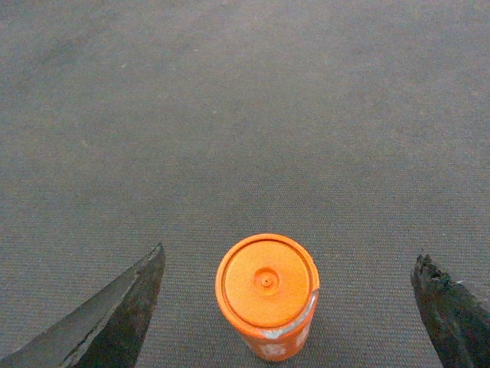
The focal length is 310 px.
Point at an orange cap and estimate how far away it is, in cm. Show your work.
Position in the image: (267, 296)
Edge pixels: (233, 326), (312, 260)
Size in the image = √((312 - 233)² + (326 - 260)²) = 103 px
Physical size ≈ 4.4 cm
Distance = focal length × physical size / size in the image = 310 × 4.4 / 103 = 13.2 cm
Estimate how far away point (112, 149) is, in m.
0.32
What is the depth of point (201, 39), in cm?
47.1
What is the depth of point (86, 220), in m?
0.26
